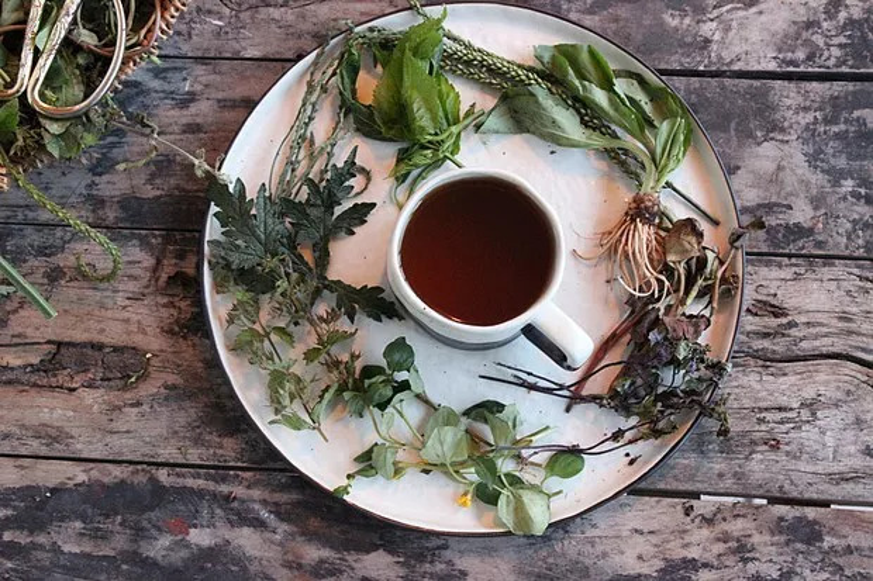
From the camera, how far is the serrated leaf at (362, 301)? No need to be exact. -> About 76 cm.
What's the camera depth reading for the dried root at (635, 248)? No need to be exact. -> About 77 cm.
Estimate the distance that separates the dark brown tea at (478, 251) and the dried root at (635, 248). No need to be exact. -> About 8 cm.
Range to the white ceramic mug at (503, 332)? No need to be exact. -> About 73 cm.
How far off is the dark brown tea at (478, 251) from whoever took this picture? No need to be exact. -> About 75 cm.
